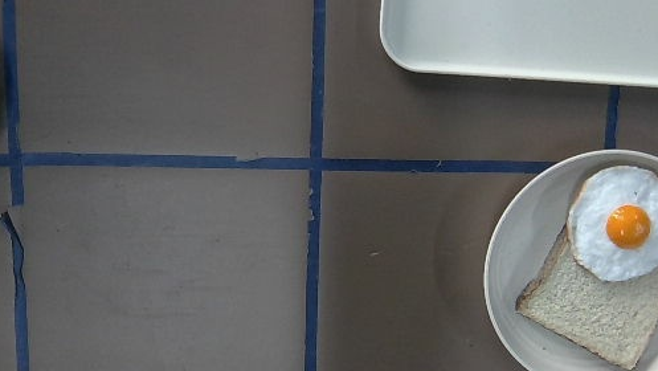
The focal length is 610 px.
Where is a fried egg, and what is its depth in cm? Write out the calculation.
Pixel: (624, 217)
Edge pixels: (606, 169), (641, 274)
Size in the image = sqrt((641 - 606)^2 + (274 - 169)^2) = 111 px
Actual size: about 9.0 cm
Distance = focal length * actual size / size in the image = 610 * 9.0 / 111 = 49.5 cm
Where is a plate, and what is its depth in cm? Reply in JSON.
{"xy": [527, 229], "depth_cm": 50.1}
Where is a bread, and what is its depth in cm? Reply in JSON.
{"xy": [609, 317], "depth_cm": 49.9}
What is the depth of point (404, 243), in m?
0.506
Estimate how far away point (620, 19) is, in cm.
48.7
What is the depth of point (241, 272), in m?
0.506
